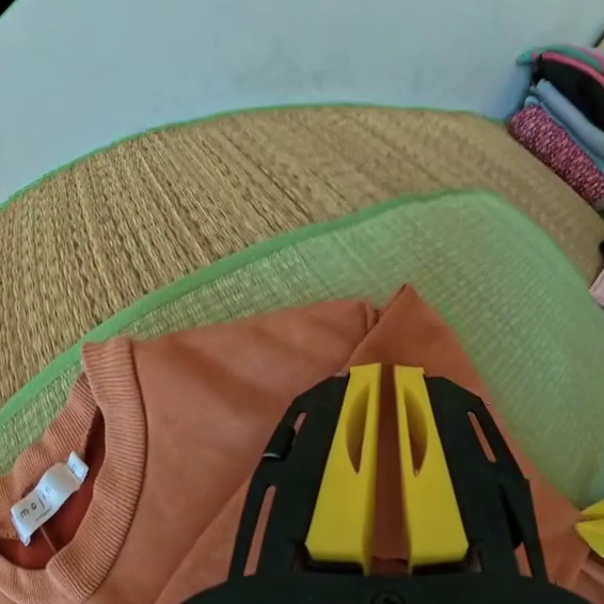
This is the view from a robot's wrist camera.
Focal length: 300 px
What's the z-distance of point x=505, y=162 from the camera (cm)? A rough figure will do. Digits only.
59

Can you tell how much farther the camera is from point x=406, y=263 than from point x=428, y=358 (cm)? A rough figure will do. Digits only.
11

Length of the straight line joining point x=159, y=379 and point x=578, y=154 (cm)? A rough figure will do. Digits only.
112

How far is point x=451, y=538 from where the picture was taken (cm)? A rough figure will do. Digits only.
5

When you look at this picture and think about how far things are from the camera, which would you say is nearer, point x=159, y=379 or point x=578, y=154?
point x=159, y=379

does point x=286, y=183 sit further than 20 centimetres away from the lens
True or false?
true

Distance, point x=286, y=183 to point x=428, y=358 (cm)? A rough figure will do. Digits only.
27

